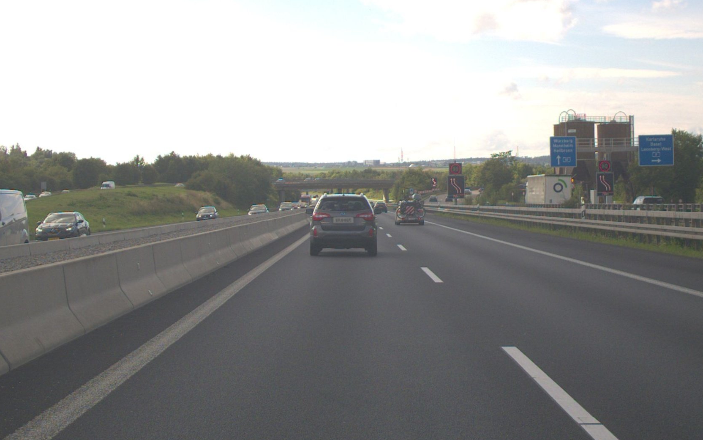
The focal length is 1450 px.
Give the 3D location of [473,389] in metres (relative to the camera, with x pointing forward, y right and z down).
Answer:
(11.71, 0.99, 1.36)

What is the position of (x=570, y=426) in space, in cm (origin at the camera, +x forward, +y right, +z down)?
(978, 148, 138)

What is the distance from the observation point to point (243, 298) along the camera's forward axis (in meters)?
22.4

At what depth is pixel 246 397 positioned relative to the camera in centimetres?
1115

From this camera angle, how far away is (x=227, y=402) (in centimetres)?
1086

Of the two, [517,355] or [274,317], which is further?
[274,317]

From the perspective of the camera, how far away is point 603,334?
16446 mm

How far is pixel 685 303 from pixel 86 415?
12.5 metres

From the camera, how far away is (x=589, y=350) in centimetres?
1479

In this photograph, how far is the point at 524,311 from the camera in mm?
19534

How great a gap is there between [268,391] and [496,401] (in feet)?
6.05

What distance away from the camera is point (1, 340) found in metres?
12.6

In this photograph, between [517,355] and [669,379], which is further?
[517,355]

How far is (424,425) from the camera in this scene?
392 inches

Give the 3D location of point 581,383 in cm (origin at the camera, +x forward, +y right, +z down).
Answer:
(1209, 193, 135)

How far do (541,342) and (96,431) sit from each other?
22.8 feet

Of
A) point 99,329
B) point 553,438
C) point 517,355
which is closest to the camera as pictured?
point 553,438

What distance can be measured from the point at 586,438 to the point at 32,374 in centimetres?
535

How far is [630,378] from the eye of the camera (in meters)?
12.5

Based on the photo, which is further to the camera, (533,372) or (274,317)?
(274,317)

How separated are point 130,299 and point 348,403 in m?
8.56

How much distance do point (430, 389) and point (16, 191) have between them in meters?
23.4

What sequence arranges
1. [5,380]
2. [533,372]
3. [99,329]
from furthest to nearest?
[99,329] > [533,372] > [5,380]
